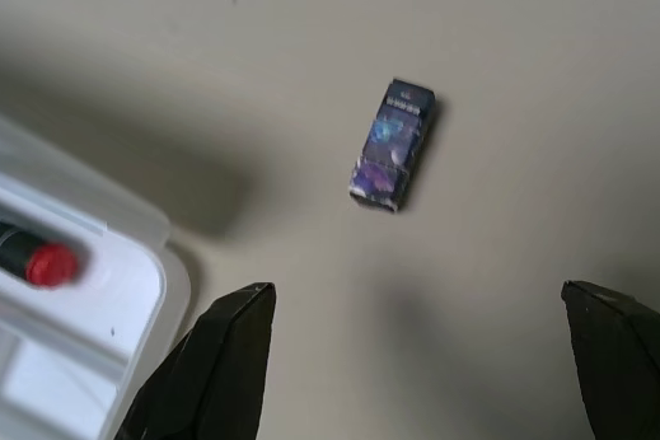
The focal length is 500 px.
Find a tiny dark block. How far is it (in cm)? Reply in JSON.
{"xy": [394, 143], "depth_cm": 16.3}
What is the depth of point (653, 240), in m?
0.159
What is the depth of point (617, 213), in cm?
16.1
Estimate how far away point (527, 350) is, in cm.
16.4
